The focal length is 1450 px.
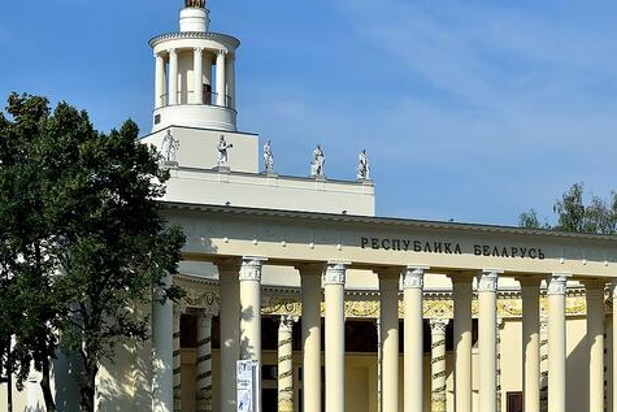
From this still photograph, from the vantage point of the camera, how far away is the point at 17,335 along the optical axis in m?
57.6

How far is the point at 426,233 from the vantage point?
2661 inches

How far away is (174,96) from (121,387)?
20114mm

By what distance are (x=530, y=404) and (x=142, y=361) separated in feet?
64.2

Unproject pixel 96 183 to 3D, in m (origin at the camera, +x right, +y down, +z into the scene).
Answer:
(-8.46, -0.88, 58.10)

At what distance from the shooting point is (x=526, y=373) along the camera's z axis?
7115cm

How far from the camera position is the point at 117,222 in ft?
190

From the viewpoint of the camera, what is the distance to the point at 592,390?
2878 inches

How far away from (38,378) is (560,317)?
25.4 metres

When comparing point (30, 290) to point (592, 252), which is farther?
point (592, 252)

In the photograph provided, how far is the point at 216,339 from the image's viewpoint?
7849 cm

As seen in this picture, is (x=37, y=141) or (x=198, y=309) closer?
(x=37, y=141)

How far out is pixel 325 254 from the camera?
65.0 metres

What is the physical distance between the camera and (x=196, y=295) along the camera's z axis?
7440 cm

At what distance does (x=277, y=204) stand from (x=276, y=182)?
129 cm

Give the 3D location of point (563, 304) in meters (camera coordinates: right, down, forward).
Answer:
(12.50, 4.85, 71.44)

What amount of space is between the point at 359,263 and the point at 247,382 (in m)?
24.5

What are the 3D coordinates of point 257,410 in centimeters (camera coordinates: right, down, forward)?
(-148, 597, 4258)

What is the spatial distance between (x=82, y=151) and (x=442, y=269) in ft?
64.0

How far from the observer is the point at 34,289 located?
56410mm

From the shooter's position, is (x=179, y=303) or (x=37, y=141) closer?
(x=37, y=141)
